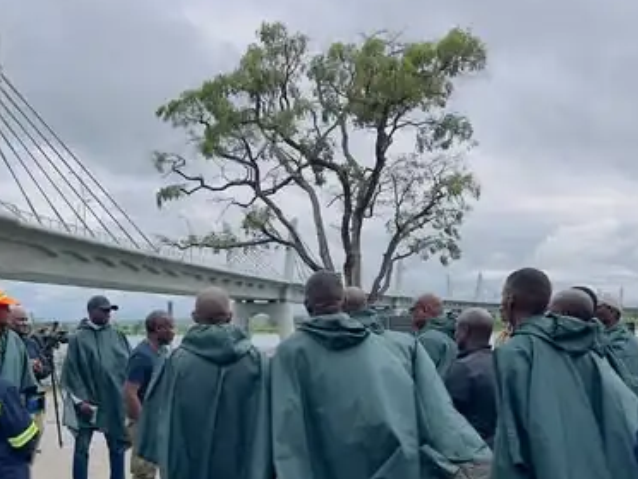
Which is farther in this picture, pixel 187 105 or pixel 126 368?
pixel 187 105

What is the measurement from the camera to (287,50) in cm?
2460

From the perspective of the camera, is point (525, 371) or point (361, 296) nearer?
point (525, 371)

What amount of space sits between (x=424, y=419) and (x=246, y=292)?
3736 cm

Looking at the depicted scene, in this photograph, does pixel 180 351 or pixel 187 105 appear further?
pixel 187 105

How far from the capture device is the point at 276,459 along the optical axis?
3546 mm

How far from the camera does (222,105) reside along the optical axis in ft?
80.7

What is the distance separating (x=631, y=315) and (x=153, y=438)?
4067 millimetres

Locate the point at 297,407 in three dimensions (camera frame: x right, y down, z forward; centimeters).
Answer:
(-9, 73, 364)

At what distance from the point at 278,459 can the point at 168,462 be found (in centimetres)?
54

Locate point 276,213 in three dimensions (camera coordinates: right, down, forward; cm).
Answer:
(-130, -78, 2595)

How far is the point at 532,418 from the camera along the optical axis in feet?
10.9

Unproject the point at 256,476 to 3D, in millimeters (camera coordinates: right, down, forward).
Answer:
(-275, 1045, 3654)

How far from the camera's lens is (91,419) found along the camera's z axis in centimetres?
712

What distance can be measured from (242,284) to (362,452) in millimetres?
36153

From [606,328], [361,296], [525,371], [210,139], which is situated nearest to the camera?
[525,371]

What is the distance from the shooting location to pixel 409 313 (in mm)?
6667

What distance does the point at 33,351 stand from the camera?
6341 millimetres

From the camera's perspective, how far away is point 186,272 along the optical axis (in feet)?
107

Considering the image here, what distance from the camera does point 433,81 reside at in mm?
24144

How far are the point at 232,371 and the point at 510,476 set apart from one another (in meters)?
1.30

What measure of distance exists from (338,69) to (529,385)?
2178 cm

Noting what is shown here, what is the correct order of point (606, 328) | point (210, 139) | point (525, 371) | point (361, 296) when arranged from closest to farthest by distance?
point (525, 371), point (361, 296), point (606, 328), point (210, 139)
